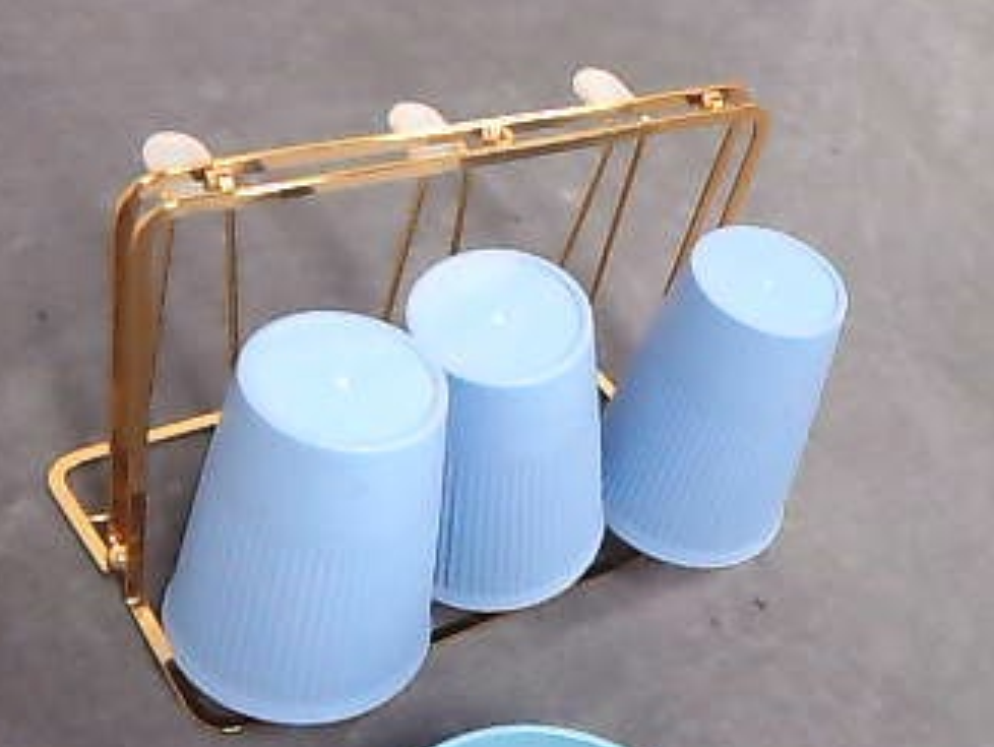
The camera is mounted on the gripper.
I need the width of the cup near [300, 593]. 6.8 centimeters
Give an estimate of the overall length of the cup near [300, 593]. 12.6 centimeters
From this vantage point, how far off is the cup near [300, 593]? 39.0 centimeters
